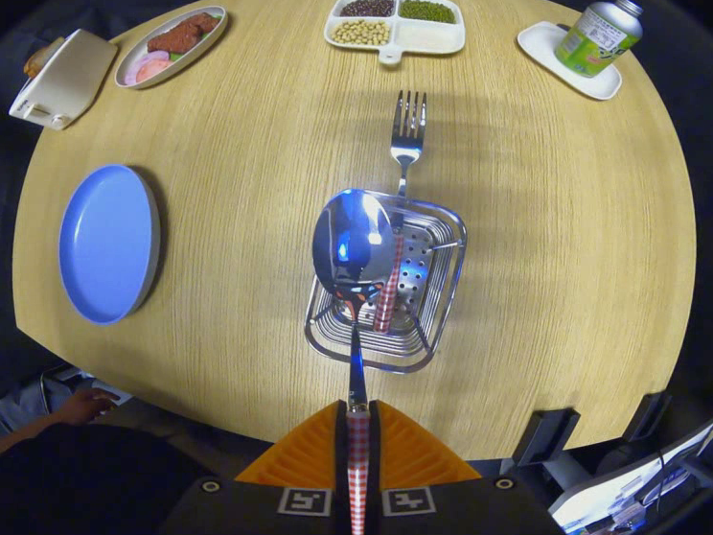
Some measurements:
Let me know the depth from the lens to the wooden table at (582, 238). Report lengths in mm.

232

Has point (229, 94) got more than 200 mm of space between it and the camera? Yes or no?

Yes.

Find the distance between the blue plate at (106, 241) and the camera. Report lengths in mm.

293

